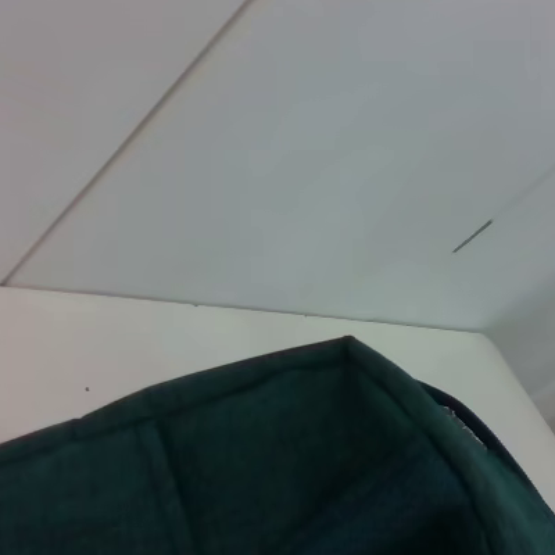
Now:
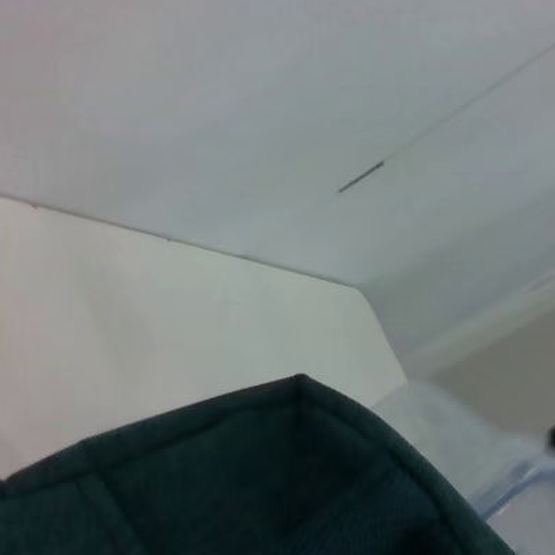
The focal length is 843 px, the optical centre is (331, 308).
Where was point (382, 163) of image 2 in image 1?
[488, 223]
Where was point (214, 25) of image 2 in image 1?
[328, 144]
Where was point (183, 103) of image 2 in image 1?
[308, 206]
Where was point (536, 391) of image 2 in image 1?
out of view
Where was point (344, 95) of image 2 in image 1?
[446, 175]
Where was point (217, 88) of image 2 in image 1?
[335, 189]
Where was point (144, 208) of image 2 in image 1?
[282, 292]
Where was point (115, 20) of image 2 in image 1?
[250, 156]
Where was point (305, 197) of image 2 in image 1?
[421, 262]
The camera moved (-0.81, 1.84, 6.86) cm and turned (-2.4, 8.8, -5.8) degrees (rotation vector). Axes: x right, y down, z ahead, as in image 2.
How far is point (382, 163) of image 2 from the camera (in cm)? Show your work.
In image 1: (488, 223)
Lens distortion: small
Without the rotation = (488, 223) rotated by (2.4, -8.8, 5.8) degrees = (367, 199)
Shift in y = 199 - 163 = 36 px
Pixels from centre = 199 - 308 = -109 px
Depth = (focal length · move down - pixels from centre · move ahead) / shift = (843 · 1.84 - (-109) · 6.86) / 36 = (1551.12 - (-747.74)) / 36 = 2298.86 / 36 = 63.9 cm
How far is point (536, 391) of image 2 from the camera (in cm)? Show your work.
In image 1: out of view, so can't triangulate
Depth ≈ 154.5 cm
